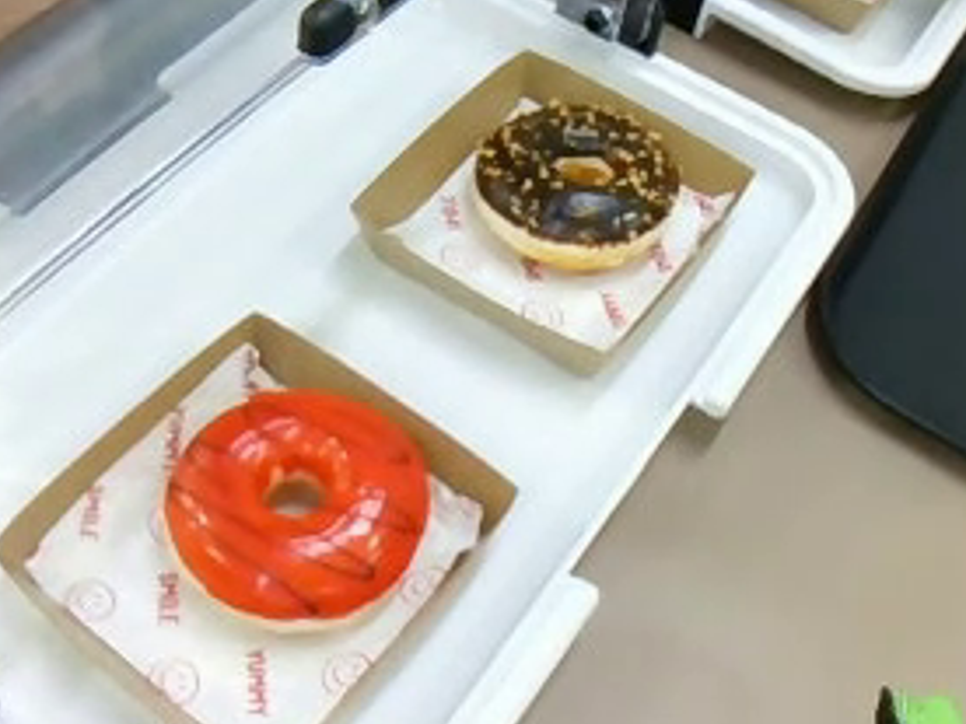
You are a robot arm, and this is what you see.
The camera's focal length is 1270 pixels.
(1) How wide is the donut near (299, 494) from the gripper's point of view?
Solution: 0.088 metres
(2) Please tell me the depth of the donut near (299, 494) as seen from the camera.
Solution: 0.451 metres
